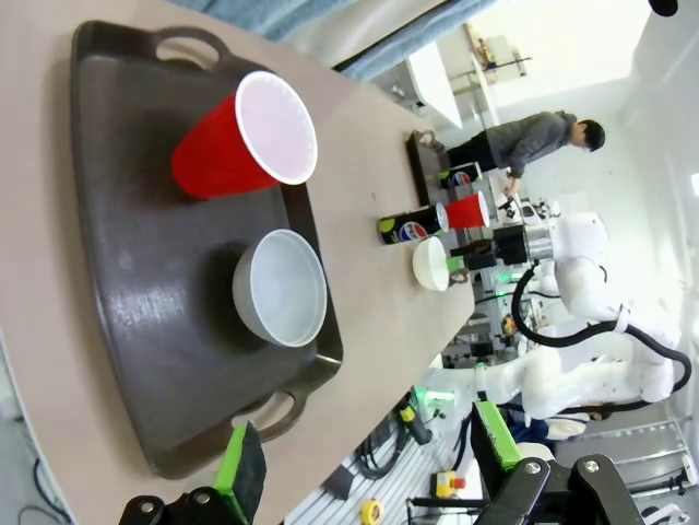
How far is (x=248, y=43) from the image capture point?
0.45 metres

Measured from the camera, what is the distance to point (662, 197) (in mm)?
3669

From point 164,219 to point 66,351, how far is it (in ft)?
0.47

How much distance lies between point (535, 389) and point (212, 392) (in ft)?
2.87

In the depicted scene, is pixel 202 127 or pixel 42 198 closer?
pixel 42 198

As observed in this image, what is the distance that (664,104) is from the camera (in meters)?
3.16

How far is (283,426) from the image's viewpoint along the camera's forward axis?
35.2 centimetres

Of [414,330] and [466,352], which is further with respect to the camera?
[466,352]

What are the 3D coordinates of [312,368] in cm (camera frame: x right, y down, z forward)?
(-4.3, 11.7, 45.8)

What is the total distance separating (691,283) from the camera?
3.31 meters

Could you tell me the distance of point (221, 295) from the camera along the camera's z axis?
36.2 centimetres

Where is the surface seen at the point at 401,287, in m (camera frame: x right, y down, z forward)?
(0.098, 0.035, 0.737)

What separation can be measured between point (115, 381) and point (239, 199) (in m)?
0.23

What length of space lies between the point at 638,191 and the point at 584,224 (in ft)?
15.51

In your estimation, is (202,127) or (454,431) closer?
(202,127)

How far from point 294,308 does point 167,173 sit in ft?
0.61

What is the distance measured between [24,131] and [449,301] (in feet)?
3.09

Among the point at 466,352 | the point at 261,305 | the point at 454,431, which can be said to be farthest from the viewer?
the point at 466,352

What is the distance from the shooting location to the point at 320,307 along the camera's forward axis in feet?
1.36

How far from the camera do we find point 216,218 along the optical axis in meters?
0.37

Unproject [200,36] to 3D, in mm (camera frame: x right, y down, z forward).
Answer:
(-154, -240, 341)

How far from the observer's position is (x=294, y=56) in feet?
1.79

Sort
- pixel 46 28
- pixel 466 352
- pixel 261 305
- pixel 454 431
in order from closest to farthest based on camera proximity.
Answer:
pixel 46 28 < pixel 261 305 < pixel 454 431 < pixel 466 352
